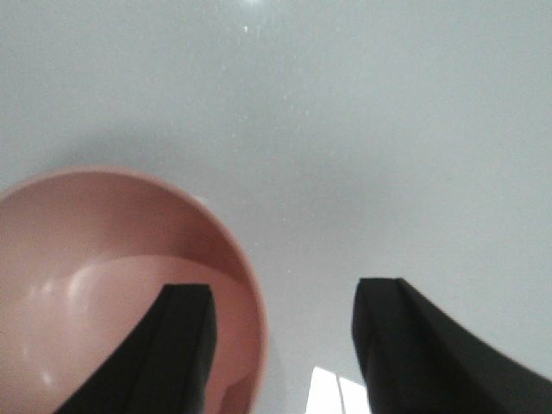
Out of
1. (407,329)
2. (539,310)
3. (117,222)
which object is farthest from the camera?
(539,310)

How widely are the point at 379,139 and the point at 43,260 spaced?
6.75 inches

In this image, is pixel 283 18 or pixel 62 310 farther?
pixel 283 18

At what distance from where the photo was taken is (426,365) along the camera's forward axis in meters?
0.085

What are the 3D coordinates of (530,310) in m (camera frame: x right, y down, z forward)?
(0.130, 0.057, 0.216)

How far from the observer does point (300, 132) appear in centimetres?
22.5

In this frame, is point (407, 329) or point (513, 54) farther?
point (513, 54)

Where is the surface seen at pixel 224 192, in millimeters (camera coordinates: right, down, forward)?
(-26, -2, 222)

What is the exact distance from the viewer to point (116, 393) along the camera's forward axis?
70 millimetres

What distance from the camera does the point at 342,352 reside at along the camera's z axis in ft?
0.711

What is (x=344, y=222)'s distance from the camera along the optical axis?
0.221 metres

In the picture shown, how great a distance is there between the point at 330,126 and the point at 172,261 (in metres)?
0.107

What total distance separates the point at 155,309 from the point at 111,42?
0.182 metres

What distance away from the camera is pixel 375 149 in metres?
0.224

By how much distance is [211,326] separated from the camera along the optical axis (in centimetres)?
10.0

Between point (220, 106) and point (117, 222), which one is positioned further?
point (220, 106)

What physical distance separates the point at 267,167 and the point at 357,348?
127 mm

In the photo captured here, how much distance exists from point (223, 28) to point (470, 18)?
13.1cm

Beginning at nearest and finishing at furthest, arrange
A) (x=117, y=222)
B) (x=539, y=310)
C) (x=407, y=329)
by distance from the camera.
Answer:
(x=407, y=329) → (x=117, y=222) → (x=539, y=310)

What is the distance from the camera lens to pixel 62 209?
0.582 ft

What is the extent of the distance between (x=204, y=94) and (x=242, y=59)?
0.027m

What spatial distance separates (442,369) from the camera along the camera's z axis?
0.083m

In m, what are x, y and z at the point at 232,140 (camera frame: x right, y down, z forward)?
(-0.022, -0.030, 0.224)
